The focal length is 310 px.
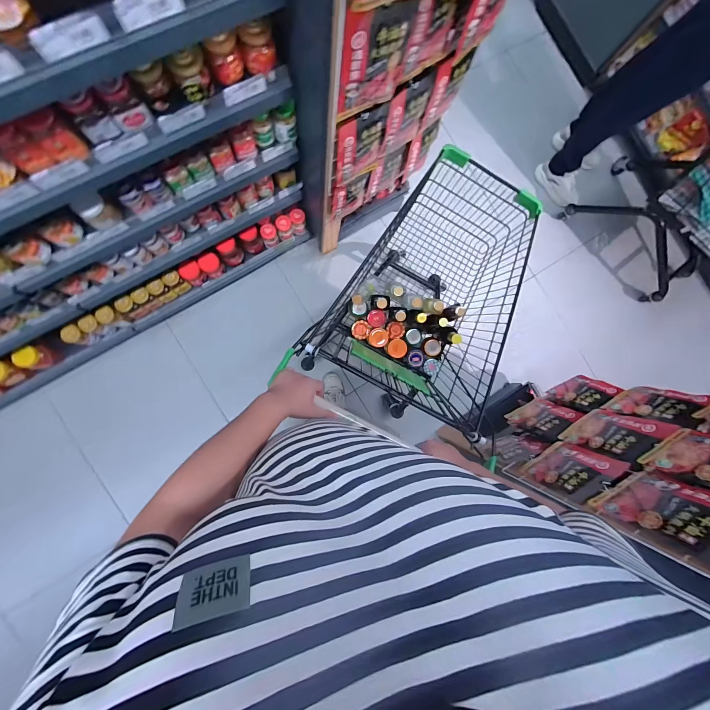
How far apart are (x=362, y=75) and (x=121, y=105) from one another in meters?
0.487

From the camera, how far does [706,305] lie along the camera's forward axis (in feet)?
5.136

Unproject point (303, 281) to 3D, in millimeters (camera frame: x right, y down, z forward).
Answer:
(-251, -358, 1495)

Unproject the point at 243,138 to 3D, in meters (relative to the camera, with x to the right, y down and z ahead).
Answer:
(-0.306, -0.595, 0.844)

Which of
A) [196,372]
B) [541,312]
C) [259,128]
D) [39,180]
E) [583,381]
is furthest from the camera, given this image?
[541,312]

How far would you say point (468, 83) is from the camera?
69.74 inches

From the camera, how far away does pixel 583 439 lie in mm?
831

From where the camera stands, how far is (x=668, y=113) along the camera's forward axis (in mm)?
1461

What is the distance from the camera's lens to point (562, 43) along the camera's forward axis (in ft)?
5.381

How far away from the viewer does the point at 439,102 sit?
902 millimetres

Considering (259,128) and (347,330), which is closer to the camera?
(259,128)

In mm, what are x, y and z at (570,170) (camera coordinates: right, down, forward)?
(1055, -904, 1501)

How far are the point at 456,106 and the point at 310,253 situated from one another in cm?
135.0

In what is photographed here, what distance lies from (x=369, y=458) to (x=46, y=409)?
1629 mm

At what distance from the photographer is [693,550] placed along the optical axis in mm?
480

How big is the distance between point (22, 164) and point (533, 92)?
225.3cm

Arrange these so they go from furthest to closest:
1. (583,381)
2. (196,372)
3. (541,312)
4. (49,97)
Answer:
(541,312), (196,372), (583,381), (49,97)

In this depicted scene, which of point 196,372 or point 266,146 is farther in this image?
point 196,372

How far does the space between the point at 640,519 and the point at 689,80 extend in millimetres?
1578

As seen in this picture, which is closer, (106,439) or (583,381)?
(583,381)

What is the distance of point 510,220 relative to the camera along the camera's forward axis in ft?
3.199

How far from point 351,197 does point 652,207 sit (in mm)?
1266

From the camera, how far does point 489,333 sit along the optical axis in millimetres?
895
